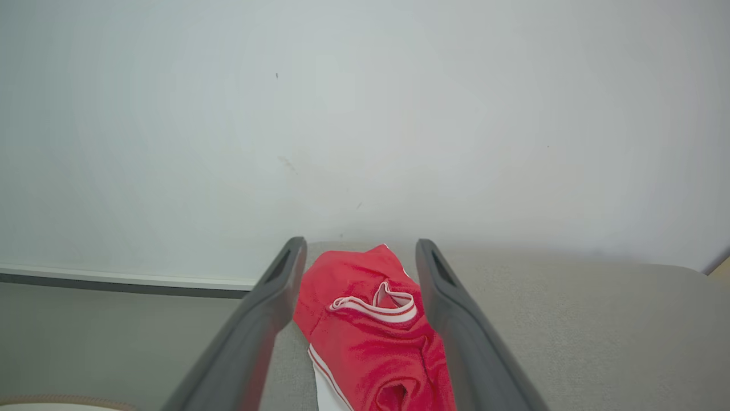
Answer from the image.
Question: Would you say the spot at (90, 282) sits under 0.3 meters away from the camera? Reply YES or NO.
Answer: NO.

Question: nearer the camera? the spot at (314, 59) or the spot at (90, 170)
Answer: spot at (314, 59)

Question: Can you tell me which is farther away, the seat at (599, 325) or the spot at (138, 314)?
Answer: spot at (138, 314)

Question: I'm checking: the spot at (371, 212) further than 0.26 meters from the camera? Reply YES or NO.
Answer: YES.

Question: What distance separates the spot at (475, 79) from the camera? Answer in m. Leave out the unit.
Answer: 0.457

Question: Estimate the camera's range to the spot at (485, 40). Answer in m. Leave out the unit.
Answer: 0.425

